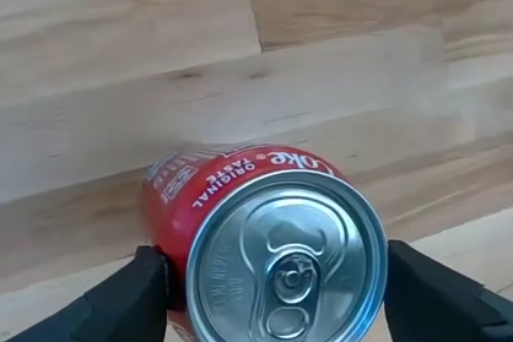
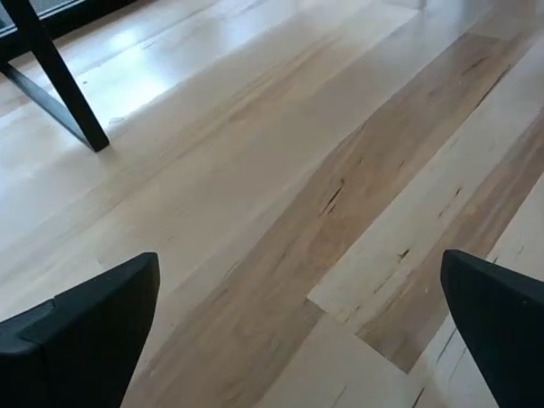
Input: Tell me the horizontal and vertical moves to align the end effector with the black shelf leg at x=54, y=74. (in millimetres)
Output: left: 120 and up: 56
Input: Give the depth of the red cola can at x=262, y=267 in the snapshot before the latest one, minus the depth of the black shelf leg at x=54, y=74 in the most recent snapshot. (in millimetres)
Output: -89
